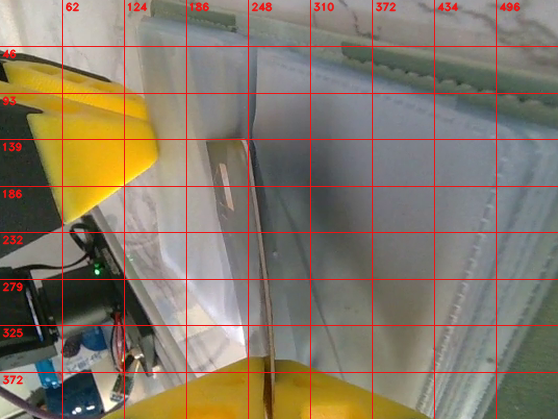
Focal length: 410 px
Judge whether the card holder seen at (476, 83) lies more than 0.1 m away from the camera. No
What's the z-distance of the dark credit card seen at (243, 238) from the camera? About 0.108 m from the camera.
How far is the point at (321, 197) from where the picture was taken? It's 0.089 m away.
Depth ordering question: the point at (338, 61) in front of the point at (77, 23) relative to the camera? Yes
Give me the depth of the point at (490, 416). Roughly 0.074 m.
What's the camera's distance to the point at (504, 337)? 0.068 m or so.
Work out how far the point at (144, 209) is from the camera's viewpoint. Approximately 0.245 m.
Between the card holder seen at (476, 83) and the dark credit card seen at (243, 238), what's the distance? Somewhere around 0.066 m.
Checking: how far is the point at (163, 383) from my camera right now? 0.365 m from the camera.
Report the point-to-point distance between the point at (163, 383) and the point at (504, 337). Looks like 0.358 m.
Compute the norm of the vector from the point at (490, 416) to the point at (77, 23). Just about 0.294 m.
